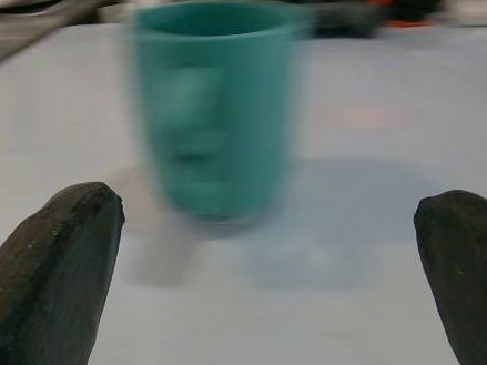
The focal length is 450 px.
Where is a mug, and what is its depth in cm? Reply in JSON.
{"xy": [214, 105], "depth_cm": 17.4}
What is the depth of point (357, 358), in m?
0.157
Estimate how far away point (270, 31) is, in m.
0.171
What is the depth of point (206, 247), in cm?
21.3
